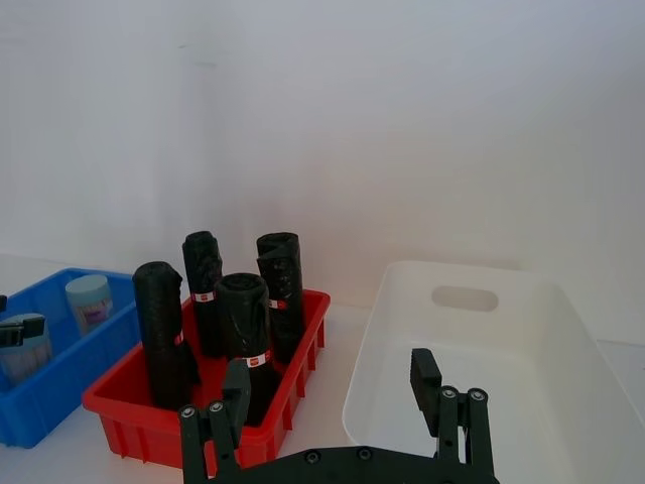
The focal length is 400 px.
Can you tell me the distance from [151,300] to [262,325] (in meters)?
0.11

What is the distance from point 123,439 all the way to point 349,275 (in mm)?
356

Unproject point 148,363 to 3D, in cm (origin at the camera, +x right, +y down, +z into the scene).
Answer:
(-17.0, 12.0, 39.0)

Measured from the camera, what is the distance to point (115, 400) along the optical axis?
1.126ft

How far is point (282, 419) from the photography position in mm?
379

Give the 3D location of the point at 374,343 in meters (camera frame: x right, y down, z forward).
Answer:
(0.054, 0.102, 0.402)

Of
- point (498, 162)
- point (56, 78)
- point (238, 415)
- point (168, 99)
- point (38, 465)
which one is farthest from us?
point (56, 78)

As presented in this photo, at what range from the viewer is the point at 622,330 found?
20.52 inches

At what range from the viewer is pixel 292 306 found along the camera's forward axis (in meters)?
0.45

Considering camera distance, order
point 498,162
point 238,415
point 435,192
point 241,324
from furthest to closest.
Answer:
point 435,192
point 498,162
point 241,324
point 238,415

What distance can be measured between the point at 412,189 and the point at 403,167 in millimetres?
31

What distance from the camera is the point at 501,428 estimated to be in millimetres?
388

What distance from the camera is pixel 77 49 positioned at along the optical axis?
0.59 meters

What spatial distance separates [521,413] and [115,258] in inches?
26.72

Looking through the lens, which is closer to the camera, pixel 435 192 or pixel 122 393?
pixel 122 393

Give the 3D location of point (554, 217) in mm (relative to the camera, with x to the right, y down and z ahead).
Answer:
(292, -31, 493)

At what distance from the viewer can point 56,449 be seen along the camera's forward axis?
1.249 feet

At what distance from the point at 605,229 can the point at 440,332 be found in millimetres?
236

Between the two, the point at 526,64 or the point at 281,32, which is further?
the point at 281,32

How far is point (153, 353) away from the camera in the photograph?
382 mm

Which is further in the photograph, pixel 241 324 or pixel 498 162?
pixel 498 162

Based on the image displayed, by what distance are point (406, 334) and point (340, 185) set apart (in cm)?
22.0

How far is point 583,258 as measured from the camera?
1.643 ft
